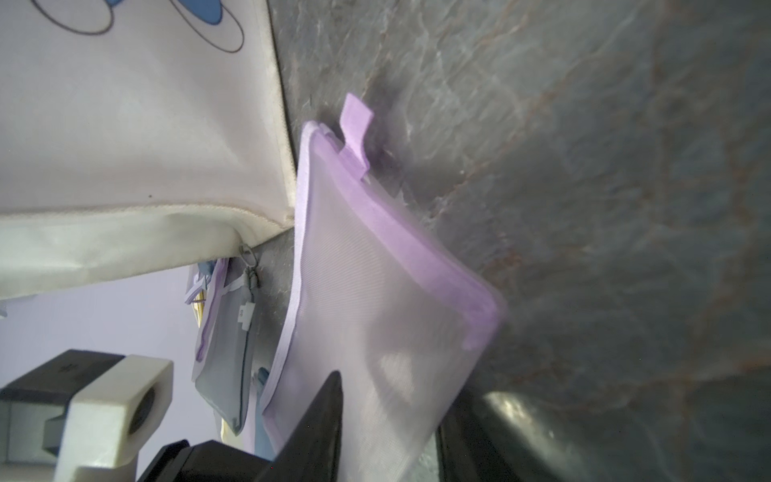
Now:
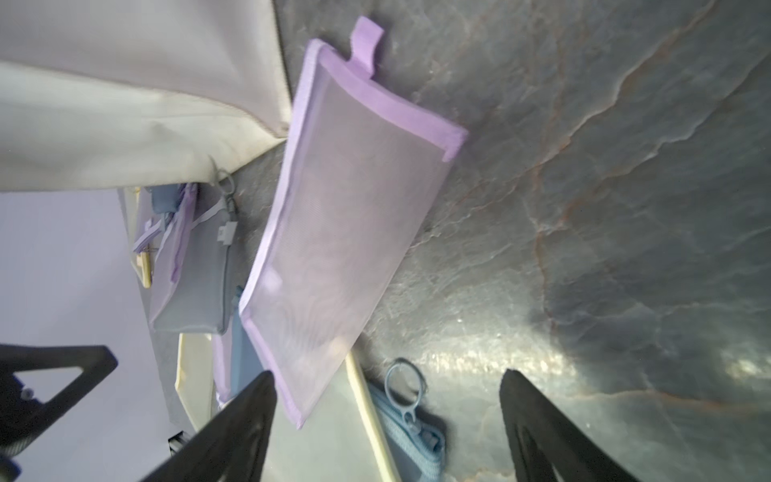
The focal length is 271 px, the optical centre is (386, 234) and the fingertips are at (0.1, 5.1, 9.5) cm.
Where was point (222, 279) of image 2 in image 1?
[240, 367]
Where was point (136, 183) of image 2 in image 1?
[158, 266]
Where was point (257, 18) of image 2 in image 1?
[264, 91]
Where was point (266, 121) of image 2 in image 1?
[270, 212]
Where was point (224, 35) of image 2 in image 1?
[222, 121]
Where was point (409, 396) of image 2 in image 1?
out of view
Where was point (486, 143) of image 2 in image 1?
[563, 304]
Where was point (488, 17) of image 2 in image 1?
[559, 95]
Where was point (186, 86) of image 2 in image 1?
[177, 193]
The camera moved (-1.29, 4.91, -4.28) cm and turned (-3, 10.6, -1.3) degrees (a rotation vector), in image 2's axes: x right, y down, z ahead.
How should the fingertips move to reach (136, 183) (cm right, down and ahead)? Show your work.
In image 1: (158, 266)
Lens distortion: small
Corrected for the turn = (158, 266) rotated by (3, -10.6, 1.3) degrees = (56, 250)
Shift in x = 56 - 136 = -80 px
Pixels from centre = 56 - 386 = -330 px
Depth = (focal length * move right - pixels from centre * move ahead) / shift = (271 * (-1.29) - (-330) * (-4.28)) / (-80) = (-349.59 - 1412.4) / (-80) = -1761.99 / (-80) = 22.0 cm
Right of the camera: about -20.4 cm
Down from the camera: about -3.9 cm
Offset = (right, down, depth) - fingertips = (-20.4, -3.9, 22.0) - (0.1, 5.1, 9.5) = (-20.5, -9.0, 12.5) cm
Between the fingers? no
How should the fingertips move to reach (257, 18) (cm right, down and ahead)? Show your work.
In image 1: (264, 91)
Lens distortion: small
Corrected for the turn = (264, 91) rotated by (3, -10.6, 1.3) degrees = (196, 51)
Shift in x = 196 - 257 = -61 px
Pixels from centre = 196 - 386 = -190 px
Depth = (focal length * move right - pixels from centre * move ahead) / shift = (271 * (-1.29) - (-190) * (-4.28)) / (-61) = (-349.59 - 813.2) / (-61) = -1162.79 / (-61) = 19.1 cm
Right of the camera: about -9.1 cm
Down from the camera: about -14.3 cm
Offset = (right, down, depth) - fingertips = (-9.1, -14.3, 19.1) - (0.1, 5.1, 9.5) = (-9.2, -19.4, 9.6) cm
Between the fingers? no
